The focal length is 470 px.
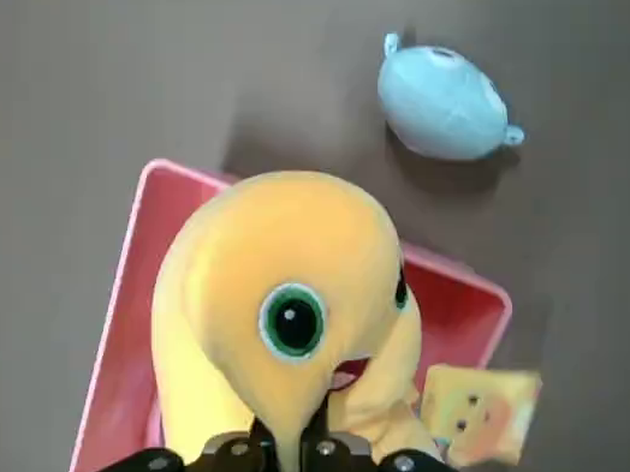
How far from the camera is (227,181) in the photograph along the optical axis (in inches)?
12.10

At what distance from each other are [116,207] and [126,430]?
194 millimetres

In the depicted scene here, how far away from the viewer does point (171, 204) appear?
0.330 m

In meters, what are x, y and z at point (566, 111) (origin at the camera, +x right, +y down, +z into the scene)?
(0.181, -0.090, 0.335)

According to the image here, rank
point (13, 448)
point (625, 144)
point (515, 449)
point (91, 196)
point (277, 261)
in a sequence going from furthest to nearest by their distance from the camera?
point (13, 448) > point (91, 196) > point (625, 144) > point (515, 449) > point (277, 261)

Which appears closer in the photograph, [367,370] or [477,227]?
[367,370]

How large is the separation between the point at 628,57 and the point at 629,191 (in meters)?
0.093

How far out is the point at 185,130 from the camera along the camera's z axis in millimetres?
390

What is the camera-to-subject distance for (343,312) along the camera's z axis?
0.457 feet

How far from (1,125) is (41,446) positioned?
12.44 inches

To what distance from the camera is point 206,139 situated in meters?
0.388

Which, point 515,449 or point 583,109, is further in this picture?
point 583,109

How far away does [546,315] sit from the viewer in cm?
35.6

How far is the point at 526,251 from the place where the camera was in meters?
0.353

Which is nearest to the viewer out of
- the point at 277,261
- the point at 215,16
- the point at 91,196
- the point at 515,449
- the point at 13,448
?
the point at 277,261

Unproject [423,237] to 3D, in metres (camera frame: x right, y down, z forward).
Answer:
(0.085, 0.001, 0.366)

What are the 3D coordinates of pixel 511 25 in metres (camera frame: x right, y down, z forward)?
(0.140, -0.149, 0.335)

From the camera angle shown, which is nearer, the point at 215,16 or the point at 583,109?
the point at 583,109

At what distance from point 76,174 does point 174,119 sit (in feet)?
0.348

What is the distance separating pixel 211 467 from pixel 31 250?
1.355 feet

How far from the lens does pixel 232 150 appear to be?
38.5cm

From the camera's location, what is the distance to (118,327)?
0.325m

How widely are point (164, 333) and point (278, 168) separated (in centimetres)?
24.6
